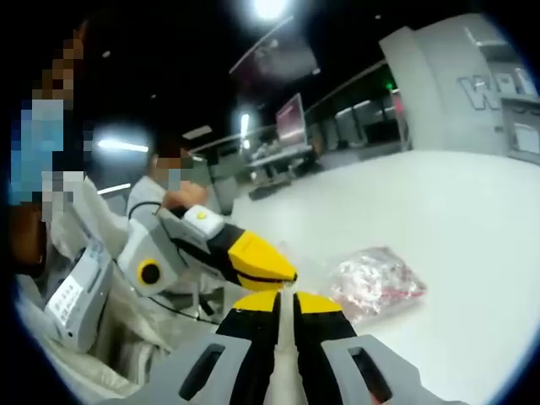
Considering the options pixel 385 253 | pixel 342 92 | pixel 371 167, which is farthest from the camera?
pixel 342 92

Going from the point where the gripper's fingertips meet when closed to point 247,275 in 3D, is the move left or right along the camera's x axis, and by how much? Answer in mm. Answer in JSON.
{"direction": "left", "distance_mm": 38}

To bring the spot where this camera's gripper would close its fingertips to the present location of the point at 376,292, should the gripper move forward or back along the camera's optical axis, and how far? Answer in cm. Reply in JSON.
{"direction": "back", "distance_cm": 2.2}

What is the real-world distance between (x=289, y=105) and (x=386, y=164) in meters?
0.512

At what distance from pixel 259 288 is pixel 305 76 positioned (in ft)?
2.460

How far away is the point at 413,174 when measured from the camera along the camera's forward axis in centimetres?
41.1

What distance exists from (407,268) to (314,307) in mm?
82

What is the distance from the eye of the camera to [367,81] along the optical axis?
2.500 meters

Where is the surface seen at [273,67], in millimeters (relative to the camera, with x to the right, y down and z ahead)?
(-36, -668, 638)

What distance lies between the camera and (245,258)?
122mm

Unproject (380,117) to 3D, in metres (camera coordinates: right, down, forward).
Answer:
(1.859, -1.731, 2.649)

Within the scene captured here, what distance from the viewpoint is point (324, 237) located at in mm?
250

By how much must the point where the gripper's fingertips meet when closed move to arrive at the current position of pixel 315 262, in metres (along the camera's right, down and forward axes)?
(0.029, 0.006, 0.071)

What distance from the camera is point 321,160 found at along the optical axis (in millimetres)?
2853

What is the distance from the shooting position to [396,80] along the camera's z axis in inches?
72.43

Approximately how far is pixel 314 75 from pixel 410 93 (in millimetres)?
2509

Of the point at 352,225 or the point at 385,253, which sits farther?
the point at 352,225

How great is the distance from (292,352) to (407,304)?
0.096 metres

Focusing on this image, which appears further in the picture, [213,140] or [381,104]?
[213,140]

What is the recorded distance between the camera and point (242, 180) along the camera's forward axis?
3.946 meters

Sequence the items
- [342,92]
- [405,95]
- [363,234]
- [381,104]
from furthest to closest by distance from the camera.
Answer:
1. [342,92]
2. [381,104]
3. [405,95]
4. [363,234]

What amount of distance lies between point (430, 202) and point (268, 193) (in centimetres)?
49.7

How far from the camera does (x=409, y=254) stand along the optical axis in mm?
153

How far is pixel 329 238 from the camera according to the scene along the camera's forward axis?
9.53 inches

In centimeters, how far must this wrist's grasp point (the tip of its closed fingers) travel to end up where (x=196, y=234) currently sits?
8.7

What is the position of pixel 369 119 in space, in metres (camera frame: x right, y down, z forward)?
(1.733, -1.797, 2.910)
